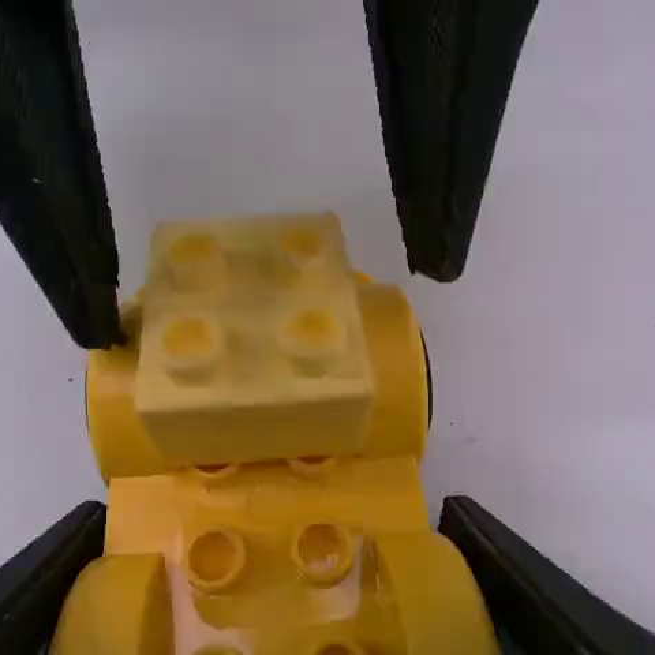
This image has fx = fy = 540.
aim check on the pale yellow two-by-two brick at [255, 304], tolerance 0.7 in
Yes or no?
no

